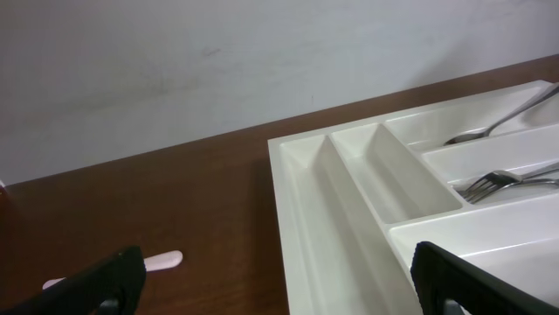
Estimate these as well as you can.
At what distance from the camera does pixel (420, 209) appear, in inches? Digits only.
12.5
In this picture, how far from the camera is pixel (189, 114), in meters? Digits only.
0.602
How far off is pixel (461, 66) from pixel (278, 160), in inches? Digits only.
20.4
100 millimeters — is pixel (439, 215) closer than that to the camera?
No.
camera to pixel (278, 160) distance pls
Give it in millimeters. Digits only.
390
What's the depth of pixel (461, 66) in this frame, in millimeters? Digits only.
630
